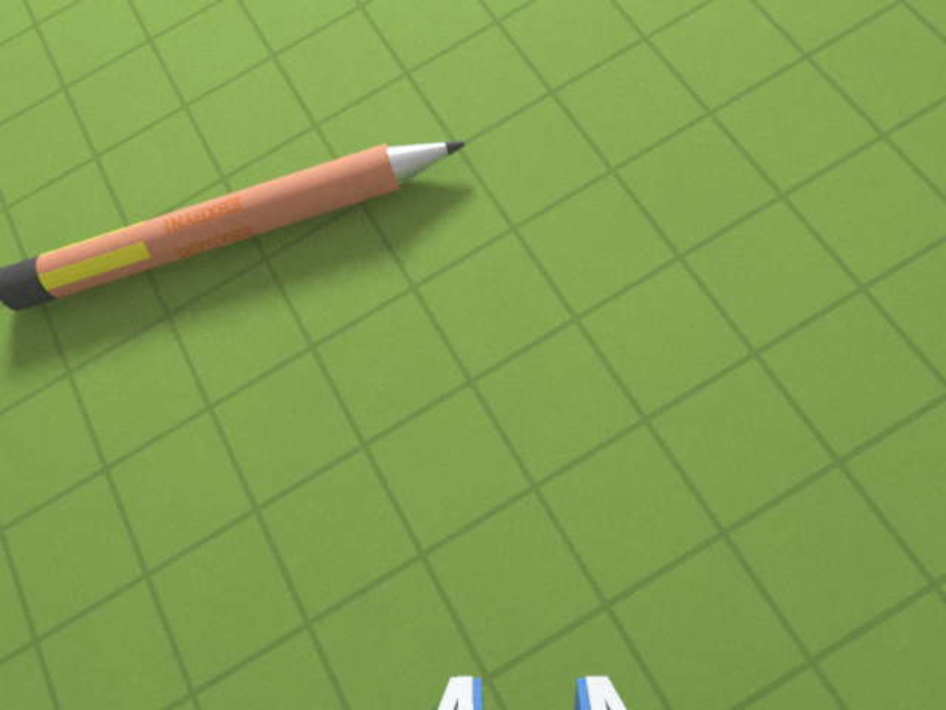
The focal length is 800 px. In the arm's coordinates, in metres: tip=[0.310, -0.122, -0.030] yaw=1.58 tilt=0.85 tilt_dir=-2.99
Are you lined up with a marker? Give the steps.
Marker: at (216, 222)
Where the gripper would land if lowered straight down: (546, 681)
Offset right in the image ≈ -0.093 m
Offset up in the image ≈ 0.125 m
Image right, in the arm's axes = (cos(yaw), sin(yaw)) = (cos(1.58), sin(1.58)) = (-0.009, 1.000)
Image up, in the arm's axes = (-sin(yaw), cos(yaw)) = (-1.000, -0.009)
Move = offset right × image right + offset up × image up = -0.093 × (-0.009, 1.000) + 0.125 × (-1.000, -0.009) = (-0.124, -0.094) m
Goal = tip + move = (0.310, -0.122) + (-0.124, -0.094) = (0.186, -0.216) m
Length of the move = √((-0.124)² + (-0.094)²) = 0.156 m
Lined up (within 0.02 m)? 0.156 ≥ 0.02, so no
